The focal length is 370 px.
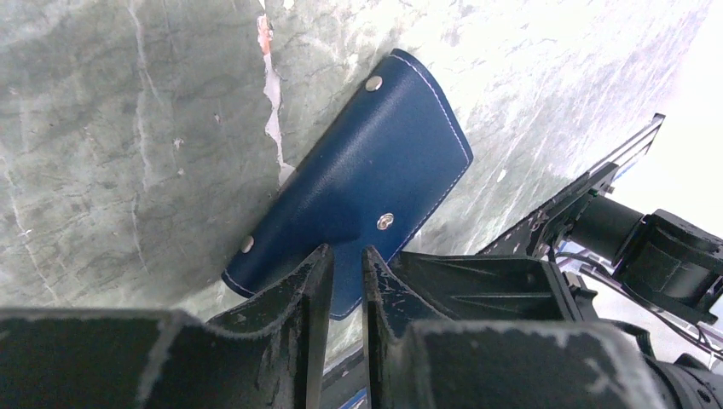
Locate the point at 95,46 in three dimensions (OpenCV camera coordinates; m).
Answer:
(-0.060, -0.036, 0.082)

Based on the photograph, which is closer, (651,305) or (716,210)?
(651,305)

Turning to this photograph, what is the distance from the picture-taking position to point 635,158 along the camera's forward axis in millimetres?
573

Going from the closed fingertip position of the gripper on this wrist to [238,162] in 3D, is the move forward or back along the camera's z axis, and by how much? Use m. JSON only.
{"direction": "back", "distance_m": 0.029}

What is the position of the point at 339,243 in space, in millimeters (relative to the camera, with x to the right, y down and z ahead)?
(-9, 15, 152)

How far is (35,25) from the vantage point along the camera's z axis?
75 mm

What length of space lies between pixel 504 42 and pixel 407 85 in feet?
0.290

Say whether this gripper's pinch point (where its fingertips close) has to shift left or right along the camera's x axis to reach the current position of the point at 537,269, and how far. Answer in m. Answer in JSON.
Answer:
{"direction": "right", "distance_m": 0.095}

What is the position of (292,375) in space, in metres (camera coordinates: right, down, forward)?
(-0.014, 0.034, 0.073)

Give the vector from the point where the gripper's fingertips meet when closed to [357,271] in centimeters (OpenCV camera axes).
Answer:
(0.5, 1.2, 1.8)

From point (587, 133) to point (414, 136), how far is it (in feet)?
0.944

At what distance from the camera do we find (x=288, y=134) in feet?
0.420

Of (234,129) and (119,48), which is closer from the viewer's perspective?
(119,48)

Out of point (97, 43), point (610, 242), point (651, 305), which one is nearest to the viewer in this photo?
point (97, 43)

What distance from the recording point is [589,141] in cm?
37.1

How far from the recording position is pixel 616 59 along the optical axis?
1.020 ft

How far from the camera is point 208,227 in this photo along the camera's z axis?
125mm

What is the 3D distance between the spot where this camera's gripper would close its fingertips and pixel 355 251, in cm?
1.2

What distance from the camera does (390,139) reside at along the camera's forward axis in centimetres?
14.1

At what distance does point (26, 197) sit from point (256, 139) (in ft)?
0.198

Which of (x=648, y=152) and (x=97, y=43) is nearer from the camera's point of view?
(x=97, y=43)

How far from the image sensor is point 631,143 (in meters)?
0.511

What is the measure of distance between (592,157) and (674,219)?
0.098 meters

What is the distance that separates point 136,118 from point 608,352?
0.108 m

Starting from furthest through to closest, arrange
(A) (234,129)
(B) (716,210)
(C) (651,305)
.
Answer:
(B) (716,210) → (C) (651,305) → (A) (234,129)

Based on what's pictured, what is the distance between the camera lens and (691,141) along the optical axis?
1.834 feet

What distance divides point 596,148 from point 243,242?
1.356 feet
